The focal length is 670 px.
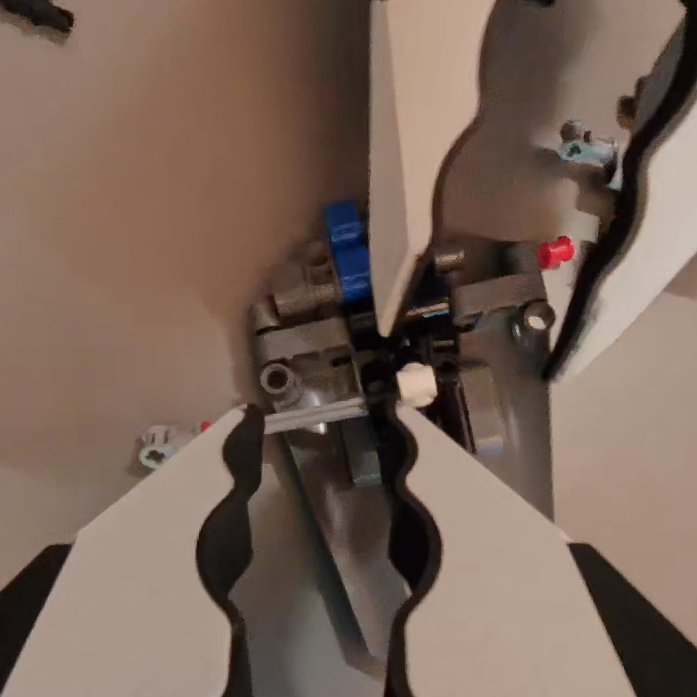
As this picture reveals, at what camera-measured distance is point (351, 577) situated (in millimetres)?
162

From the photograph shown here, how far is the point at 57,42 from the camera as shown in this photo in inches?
7.55

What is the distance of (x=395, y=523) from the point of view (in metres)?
0.104

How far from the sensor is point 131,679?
0.067 meters

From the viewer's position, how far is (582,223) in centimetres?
21.4

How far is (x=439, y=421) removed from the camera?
0.543 ft

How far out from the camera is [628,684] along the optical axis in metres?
0.069

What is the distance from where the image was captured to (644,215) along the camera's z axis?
13.7 centimetres

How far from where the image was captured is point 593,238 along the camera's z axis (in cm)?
21.4
